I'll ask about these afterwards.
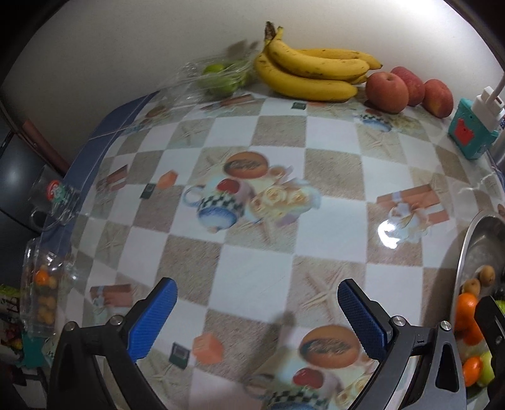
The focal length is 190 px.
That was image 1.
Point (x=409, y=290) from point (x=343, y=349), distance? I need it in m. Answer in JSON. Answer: {"value_m": 0.08}
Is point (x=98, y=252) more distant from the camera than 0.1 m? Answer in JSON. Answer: {"value": true}
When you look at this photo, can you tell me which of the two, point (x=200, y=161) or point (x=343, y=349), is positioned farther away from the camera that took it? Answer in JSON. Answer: {"value": "point (x=200, y=161)"}
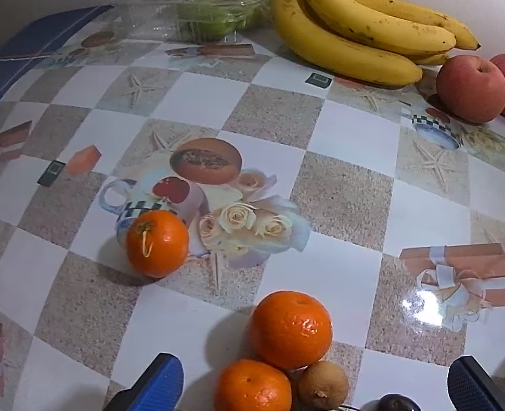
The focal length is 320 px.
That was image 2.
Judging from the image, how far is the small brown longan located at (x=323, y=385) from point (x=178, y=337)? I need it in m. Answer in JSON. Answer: {"value_m": 0.08}
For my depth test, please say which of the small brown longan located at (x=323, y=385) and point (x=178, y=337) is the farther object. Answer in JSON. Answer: {"value": "point (x=178, y=337)"}
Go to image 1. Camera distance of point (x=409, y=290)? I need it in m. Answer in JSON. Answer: {"value_m": 0.13}
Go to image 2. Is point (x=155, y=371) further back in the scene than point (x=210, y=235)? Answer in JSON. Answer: {"value": false}
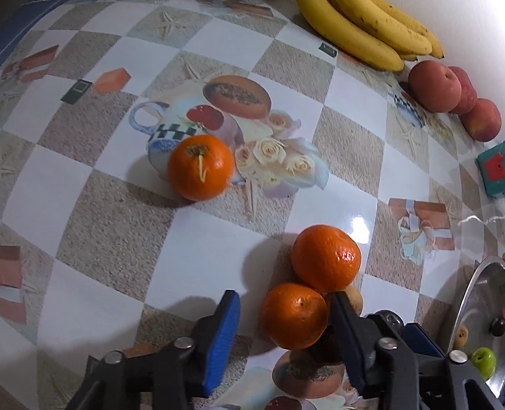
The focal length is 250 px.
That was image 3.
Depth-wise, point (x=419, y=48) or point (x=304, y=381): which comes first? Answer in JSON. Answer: {"value": "point (x=304, y=381)"}
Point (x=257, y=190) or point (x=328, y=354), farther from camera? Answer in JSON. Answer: {"value": "point (x=257, y=190)"}
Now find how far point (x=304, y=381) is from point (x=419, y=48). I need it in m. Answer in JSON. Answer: {"value_m": 0.35}
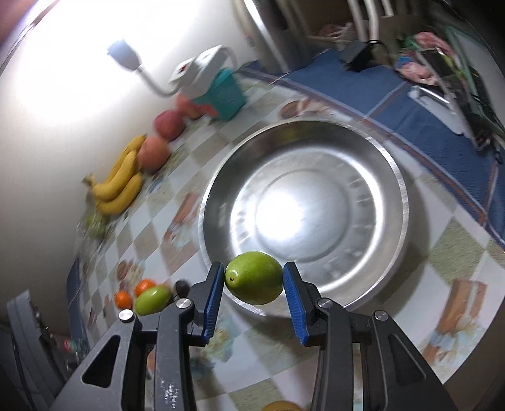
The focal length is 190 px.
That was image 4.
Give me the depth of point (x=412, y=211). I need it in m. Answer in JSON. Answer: {"value_m": 0.15}
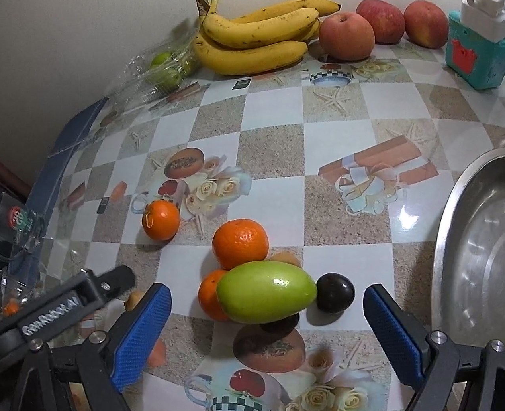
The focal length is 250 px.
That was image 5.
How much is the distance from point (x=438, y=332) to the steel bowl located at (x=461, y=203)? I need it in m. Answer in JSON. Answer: {"value_m": 0.11}
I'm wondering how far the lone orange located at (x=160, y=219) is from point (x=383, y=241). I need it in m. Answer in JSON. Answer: {"value_m": 0.18}
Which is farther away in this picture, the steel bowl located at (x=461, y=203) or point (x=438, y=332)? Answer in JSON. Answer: {"value": "steel bowl located at (x=461, y=203)"}
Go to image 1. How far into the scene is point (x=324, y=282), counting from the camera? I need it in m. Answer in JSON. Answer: {"value_m": 0.15}
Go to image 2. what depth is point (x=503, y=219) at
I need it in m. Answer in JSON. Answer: {"value_m": 0.20}
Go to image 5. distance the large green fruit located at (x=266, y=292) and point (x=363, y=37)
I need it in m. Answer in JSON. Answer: {"value_m": 0.29}
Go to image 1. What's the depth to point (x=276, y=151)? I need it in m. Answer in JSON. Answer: {"value_m": 0.21}
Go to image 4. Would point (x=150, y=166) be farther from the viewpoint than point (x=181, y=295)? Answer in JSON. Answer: {"value": true}
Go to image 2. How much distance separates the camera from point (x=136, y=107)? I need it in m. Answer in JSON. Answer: {"value_m": 0.26}
